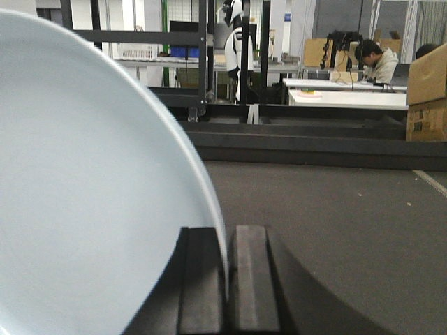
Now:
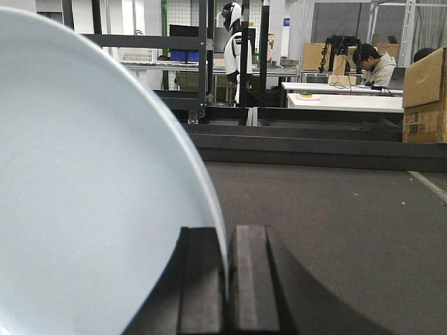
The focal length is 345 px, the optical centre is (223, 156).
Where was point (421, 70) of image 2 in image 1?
[426, 66]
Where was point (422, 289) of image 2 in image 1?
[430, 296]
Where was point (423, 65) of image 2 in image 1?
[428, 61]
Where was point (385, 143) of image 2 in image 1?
[390, 141]
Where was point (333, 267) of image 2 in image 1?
[337, 272]
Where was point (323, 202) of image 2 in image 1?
[325, 202]
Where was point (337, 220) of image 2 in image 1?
[341, 221]
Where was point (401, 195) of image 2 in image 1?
[406, 195]
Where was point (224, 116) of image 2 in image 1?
[225, 114]
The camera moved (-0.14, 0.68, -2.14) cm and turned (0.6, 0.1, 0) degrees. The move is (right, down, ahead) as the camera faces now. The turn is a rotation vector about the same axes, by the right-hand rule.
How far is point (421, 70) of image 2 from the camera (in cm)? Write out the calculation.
Match in image 1: (426, 66)
Lens distortion: small
With the camera's turn undone = (426, 66) rotated by (-0.6, -0.1, 0) degrees = (425, 70)
Shift in x = 425 - 421 = 4 px, too small to triangulate
Estimated depth ≈ 104.6 cm
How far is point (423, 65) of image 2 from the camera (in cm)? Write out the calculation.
Match in image 1: (428, 61)
Lens distortion: small
With the camera's turn undone = (428, 61) rotated by (-0.6, -0.1, 0) degrees = (427, 65)
Shift in x = 427 - 423 = 4 px, too small to triangulate
Estimated depth ≈ 104.8 cm
